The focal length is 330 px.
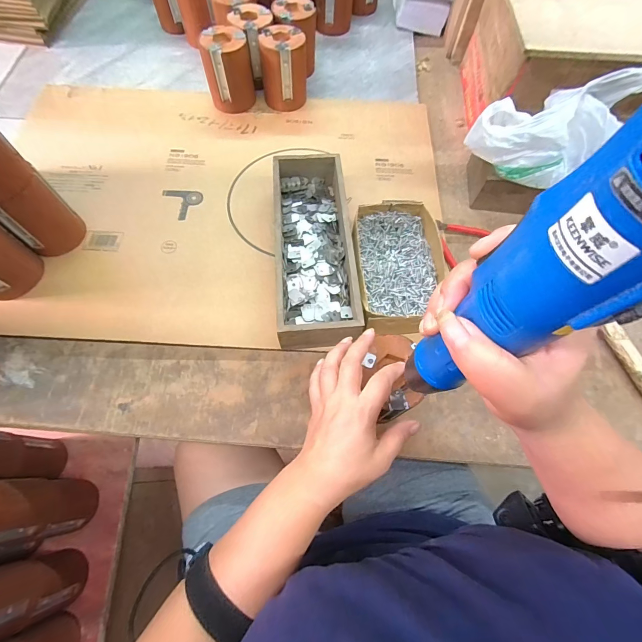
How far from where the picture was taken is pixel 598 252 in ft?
0.318

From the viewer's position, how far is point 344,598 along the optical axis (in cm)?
18.4

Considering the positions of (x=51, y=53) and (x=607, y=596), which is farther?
(x=51, y=53)

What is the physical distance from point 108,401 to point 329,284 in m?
0.311

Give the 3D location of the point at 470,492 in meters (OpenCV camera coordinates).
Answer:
(0.188, 0.215, 0.418)

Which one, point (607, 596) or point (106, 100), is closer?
point (607, 596)

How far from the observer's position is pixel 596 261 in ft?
0.324

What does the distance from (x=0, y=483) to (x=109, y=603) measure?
0.903 feet

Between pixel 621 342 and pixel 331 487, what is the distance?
1.434 feet

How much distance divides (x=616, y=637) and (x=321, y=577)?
0.143m

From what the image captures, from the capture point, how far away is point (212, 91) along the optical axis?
0.593 m

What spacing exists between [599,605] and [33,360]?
0.578 m

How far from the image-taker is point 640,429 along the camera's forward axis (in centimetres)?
41.1

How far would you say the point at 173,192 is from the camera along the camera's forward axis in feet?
1.749

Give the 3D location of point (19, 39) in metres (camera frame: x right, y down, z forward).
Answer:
(-0.599, -0.559, 0.663)

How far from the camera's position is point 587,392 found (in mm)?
433

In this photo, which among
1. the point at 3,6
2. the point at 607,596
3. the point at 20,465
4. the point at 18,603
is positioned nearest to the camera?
the point at 607,596

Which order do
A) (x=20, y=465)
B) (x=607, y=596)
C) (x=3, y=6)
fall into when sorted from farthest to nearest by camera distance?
(x=3, y=6), (x=20, y=465), (x=607, y=596)

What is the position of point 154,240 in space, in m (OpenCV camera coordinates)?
(-0.247, -0.120, 0.495)

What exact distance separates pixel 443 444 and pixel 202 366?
31.6 cm

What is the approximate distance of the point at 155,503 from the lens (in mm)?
699

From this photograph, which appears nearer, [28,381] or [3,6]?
[28,381]

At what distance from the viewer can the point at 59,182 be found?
52.9 centimetres
